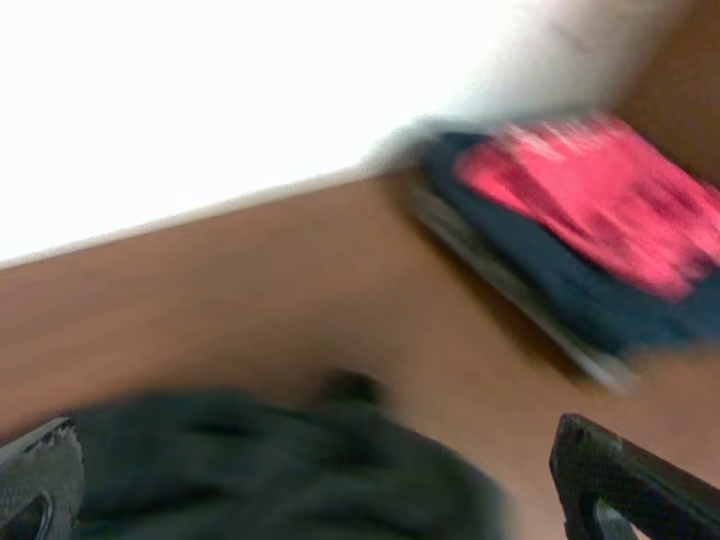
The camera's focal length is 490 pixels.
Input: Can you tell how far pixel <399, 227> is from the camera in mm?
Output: 526 millimetres
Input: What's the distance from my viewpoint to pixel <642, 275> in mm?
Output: 442 millimetres
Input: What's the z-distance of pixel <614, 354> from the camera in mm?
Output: 410 millimetres
